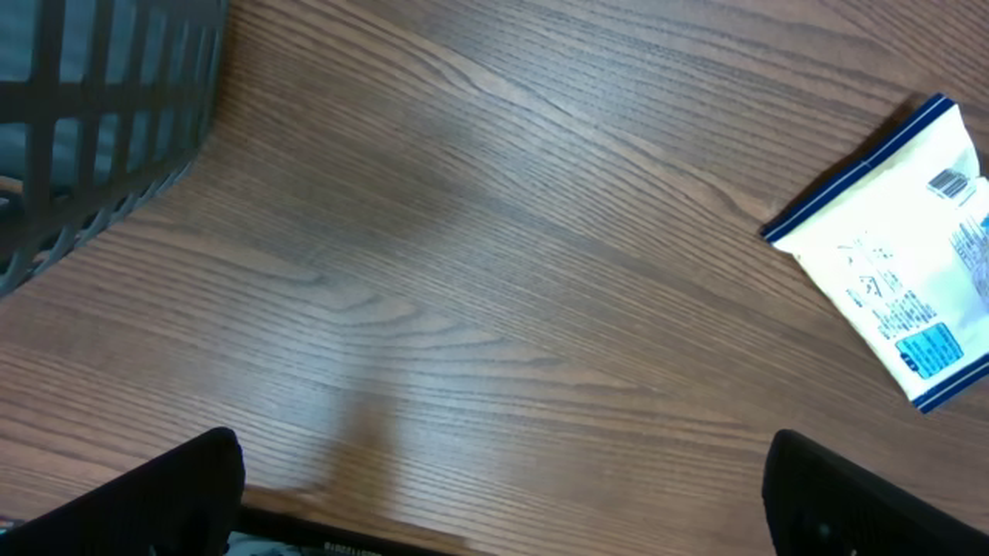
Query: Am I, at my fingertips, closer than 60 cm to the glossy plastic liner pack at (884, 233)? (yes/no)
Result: Yes.
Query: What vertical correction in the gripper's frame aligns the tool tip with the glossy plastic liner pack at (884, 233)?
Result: Down 5.9 cm.
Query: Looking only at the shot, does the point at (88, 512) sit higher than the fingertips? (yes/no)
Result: No.
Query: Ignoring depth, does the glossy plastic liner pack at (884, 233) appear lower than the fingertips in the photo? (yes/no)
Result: No.
